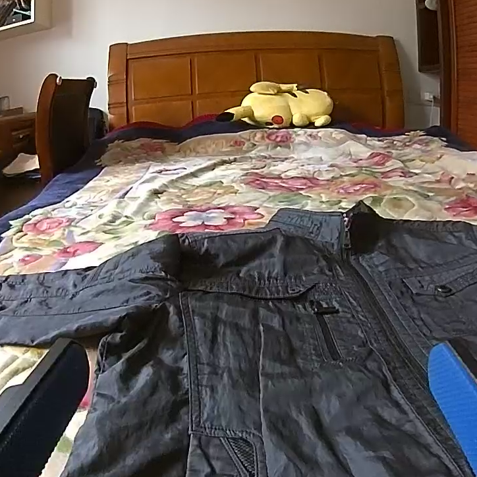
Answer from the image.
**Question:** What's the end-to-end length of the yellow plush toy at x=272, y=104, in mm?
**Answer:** Roughly 381 mm at its longest.

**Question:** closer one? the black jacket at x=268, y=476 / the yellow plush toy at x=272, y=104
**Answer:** It looks like the black jacket is nearer.

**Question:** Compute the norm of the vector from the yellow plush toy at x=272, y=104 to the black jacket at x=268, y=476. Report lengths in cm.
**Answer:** Looks like 157.2 cm.

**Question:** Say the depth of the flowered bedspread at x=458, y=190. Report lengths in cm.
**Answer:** 82.7 cm.

